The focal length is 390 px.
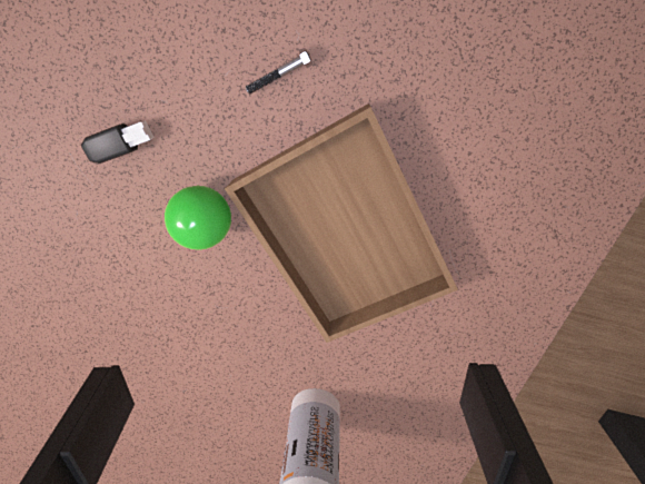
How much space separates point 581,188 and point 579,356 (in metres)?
1.130

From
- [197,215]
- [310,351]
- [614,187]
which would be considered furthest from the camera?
[310,351]

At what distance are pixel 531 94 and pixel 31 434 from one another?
0.533m

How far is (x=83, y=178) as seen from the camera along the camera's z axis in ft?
0.911

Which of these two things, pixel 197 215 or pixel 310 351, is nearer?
pixel 197 215

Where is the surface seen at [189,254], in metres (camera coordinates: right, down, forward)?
(-0.102, 0.009, 0.299)

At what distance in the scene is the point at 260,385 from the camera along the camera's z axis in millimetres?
352

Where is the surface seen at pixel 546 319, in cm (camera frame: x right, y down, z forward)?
(17.3, 6.0, 30.7)

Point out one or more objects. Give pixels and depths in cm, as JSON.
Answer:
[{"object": "plug", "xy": [115, 141], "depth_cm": 25.1}, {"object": "bolt", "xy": [280, 71], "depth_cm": 23.5}, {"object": "tray", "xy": [344, 227], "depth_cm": 28.0}, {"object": "ball", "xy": [198, 217], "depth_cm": 24.2}, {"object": "bottle", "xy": [311, 453], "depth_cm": 29.2}]

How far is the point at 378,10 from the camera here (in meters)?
0.226

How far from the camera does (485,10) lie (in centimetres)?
22.3

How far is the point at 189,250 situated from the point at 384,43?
0.643ft

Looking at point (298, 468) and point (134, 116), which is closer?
point (134, 116)

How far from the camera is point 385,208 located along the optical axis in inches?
10.73

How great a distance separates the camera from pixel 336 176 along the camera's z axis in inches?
10.42

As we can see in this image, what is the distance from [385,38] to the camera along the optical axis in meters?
0.232

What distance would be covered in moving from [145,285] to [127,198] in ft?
0.239

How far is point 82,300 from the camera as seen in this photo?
1.059 feet
